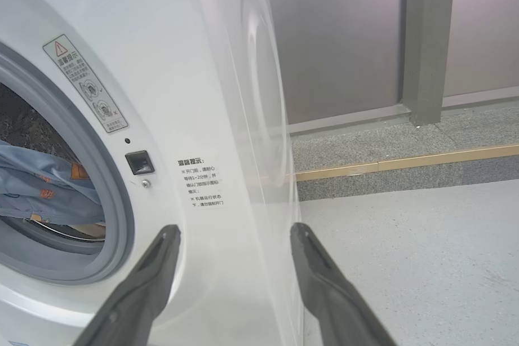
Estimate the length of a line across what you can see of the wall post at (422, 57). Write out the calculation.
Physical size ≈ 15.0 cm
Edge pixels: (399, 57), (446, 58)
Size in the image = √((446 - 399)² + (58 - 57)²) = 47 px
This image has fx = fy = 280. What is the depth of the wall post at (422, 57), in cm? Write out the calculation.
Distance = focal length · physical size / size in the image = 280 · 15.0 / 47 = 89.4 cm
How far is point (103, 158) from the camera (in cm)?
26.8
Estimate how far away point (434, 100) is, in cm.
96.4
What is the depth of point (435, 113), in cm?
98.4
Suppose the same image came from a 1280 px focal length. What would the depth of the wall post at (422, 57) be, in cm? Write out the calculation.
Distance = focal length · physical size / size in the image = 1280 · 15.0 / 47 = 408.5 cm
